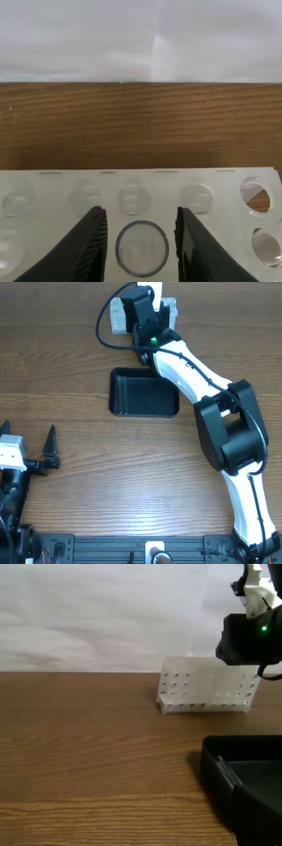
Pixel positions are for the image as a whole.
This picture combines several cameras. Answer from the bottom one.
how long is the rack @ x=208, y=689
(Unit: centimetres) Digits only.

18.7

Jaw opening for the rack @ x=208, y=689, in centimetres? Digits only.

10.4

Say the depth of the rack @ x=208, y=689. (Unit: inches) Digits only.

18.6

